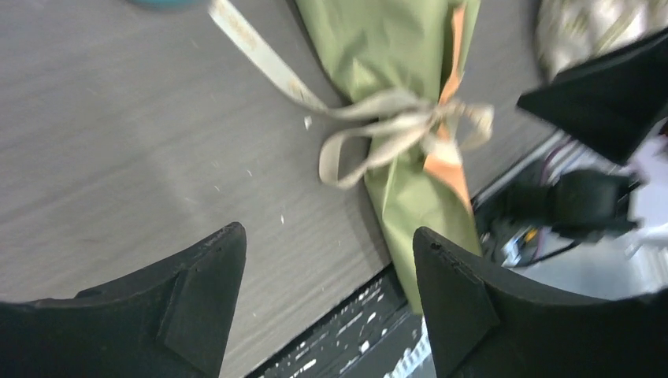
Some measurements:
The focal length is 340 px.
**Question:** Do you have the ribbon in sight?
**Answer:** Yep.

